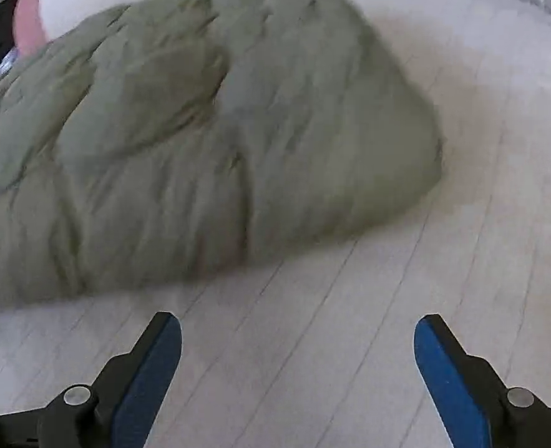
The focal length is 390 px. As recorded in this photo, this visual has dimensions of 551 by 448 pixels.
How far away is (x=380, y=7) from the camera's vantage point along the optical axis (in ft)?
1.488

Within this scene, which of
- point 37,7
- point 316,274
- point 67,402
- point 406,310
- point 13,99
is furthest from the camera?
point 37,7

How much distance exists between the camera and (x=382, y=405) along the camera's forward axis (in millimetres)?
167

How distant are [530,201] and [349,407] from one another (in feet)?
0.573

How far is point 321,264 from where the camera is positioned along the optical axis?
0.226 m

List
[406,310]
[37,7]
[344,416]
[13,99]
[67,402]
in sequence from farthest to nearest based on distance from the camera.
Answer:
[37,7] > [13,99] > [406,310] > [344,416] > [67,402]

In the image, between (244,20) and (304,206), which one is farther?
(244,20)

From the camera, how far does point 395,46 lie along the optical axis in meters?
0.369

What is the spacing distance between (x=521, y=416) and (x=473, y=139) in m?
0.245

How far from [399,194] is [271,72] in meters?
0.102

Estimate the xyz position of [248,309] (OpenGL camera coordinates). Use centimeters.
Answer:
(-1.6, -5.0, -21.9)

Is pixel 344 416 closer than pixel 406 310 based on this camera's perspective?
Yes

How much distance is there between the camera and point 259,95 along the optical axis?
0.202m

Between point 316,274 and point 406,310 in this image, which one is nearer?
point 406,310

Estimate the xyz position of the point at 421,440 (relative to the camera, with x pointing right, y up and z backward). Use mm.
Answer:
(67, -103, -151)

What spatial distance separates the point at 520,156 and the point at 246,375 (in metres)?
0.239

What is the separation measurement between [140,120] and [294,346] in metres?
0.153

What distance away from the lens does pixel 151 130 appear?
20.1cm

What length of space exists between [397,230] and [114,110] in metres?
0.189

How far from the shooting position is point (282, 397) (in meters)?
0.181

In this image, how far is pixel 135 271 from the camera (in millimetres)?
209

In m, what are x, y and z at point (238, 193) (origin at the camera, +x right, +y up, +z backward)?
(-0.019, 0.015, -0.194)

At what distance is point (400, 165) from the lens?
0.194m
